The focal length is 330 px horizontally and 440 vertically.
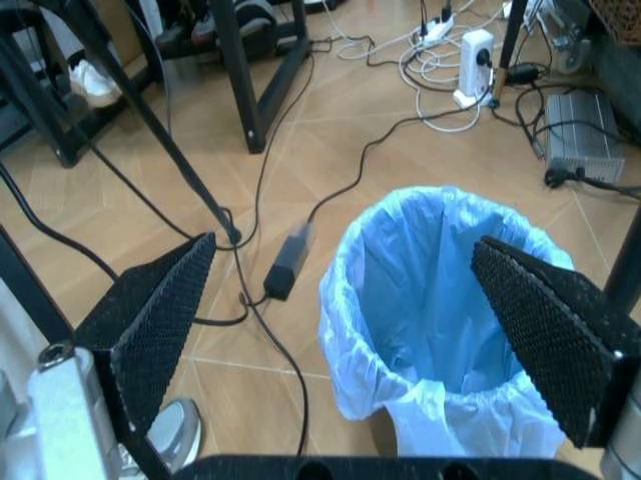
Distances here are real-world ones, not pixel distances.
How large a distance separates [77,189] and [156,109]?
52.2 cm

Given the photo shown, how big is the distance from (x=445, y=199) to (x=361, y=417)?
229mm

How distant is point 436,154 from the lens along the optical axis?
921 millimetres

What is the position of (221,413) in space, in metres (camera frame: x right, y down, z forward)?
(-0.174, 0.230, 0.576)

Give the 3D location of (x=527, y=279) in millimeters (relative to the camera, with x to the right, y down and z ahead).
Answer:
(63, 9, 98)

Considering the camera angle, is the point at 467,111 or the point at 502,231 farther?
the point at 467,111

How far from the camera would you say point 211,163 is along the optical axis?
3.748ft

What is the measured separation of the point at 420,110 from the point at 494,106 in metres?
0.223

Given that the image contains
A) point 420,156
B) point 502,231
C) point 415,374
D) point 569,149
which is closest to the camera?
point 502,231

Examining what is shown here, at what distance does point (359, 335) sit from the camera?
31.7 centimetres

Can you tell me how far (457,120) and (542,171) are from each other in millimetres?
287

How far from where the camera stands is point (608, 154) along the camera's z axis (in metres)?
0.721

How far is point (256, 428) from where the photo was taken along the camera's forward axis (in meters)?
0.548

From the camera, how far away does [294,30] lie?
1.589 meters

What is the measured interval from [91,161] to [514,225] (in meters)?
1.538

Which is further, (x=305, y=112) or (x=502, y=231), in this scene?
(x=305, y=112)

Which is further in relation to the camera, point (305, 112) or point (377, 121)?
point (305, 112)

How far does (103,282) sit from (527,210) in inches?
42.29

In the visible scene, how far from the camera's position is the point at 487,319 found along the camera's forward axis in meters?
0.443

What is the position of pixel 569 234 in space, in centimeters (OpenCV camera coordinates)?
(51.4, -1.2, 66.4)

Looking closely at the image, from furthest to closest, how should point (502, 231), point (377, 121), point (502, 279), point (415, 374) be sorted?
point (377, 121)
point (415, 374)
point (502, 231)
point (502, 279)

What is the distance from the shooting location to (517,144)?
0.880 metres

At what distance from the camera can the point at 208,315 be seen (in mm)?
722
